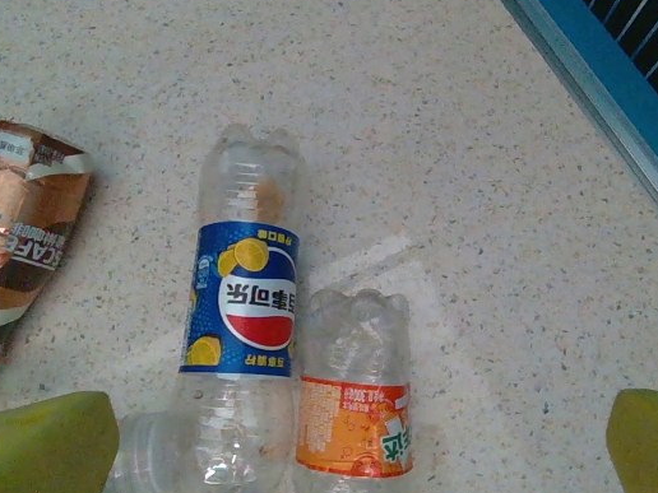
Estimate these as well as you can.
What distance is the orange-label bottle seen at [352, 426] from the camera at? 232 millimetres
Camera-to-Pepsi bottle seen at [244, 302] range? 250 millimetres
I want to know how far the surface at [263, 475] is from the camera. 243 millimetres
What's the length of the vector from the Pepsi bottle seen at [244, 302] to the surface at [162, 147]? 156 millimetres
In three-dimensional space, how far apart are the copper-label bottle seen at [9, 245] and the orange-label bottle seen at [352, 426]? 211 millimetres
